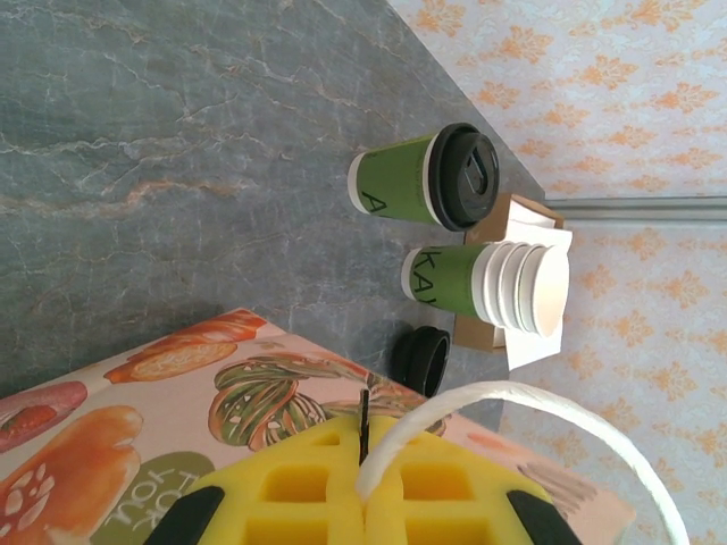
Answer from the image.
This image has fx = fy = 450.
### Camera-to-point at (686,235) range? Tell me briefly.
Estimated at 69.9 centimetres.

### Give the 3D distance separating the point at (43,83) and the point at (510,56). Tell me briefly.
Somewhere around 43.6 centimetres.

### which is nearer, the point at (336,487) or the point at (510,56)
Tell me briefly.
The point at (336,487), by the look of it.

### Depth of the point at (439,357) minus depth of the point at (43,83)? Tell me briefly.
Roughly 28.2 centimetres farther from the camera.

### In terms of distance from the camera, does the point at (18,304) exceed the point at (481,176)? Answer yes or no.
no

